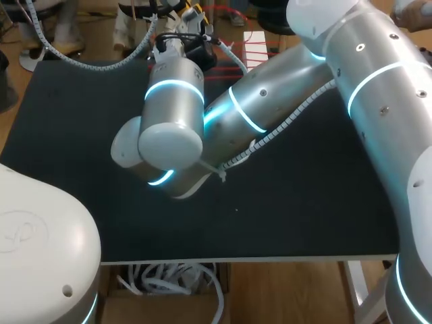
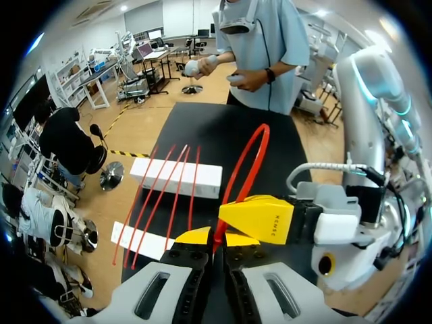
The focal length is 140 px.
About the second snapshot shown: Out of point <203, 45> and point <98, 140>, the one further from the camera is point <203, 45>.
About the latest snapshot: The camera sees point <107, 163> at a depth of 1.40 meters.
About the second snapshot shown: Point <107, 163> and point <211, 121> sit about 1.57 meters from each other.
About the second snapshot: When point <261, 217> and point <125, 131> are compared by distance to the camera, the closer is point <261, 217>.
